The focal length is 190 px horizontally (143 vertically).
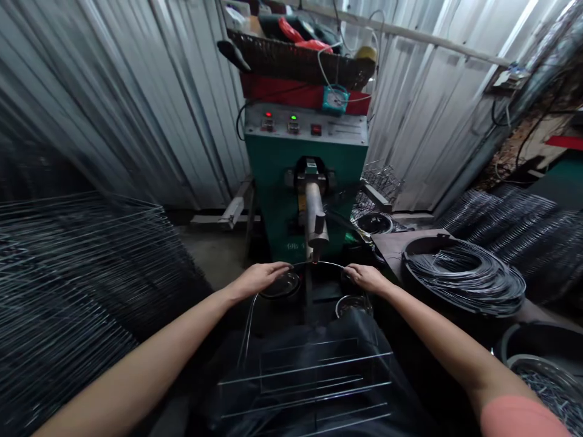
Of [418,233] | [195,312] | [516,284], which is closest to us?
[195,312]

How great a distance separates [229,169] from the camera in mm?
1373

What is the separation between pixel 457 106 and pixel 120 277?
173.6 centimetres

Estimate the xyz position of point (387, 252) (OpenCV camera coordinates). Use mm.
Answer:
(396, 191, 725)

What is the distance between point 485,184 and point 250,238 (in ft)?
7.05

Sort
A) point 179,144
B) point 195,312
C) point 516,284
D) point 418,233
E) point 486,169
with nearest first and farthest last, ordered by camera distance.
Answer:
point 195,312
point 516,284
point 418,233
point 179,144
point 486,169

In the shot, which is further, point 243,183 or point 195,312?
point 243,183

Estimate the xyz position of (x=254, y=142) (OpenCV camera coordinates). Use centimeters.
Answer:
(-9.2, -28.2, 60.8)

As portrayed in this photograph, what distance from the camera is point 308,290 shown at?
992 millimetres

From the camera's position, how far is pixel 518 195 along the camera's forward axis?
0.95m

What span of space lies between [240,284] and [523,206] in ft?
5.52

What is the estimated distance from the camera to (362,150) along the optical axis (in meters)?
0.58

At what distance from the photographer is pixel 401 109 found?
95.1 centimetres

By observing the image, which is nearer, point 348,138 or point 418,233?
point 348,138

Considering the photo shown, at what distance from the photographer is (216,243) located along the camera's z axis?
5.076ft

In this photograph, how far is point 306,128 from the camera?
574 millimetres

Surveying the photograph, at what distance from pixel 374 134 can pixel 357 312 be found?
48.00 inches

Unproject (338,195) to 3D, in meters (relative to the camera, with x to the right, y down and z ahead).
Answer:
(0.175, -0.115, 0.703)

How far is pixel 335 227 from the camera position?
0.88m

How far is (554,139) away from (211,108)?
6.672 ft

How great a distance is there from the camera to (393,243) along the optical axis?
2.552ft

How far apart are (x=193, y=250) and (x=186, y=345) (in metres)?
1.39

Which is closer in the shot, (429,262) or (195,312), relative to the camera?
(195,312)
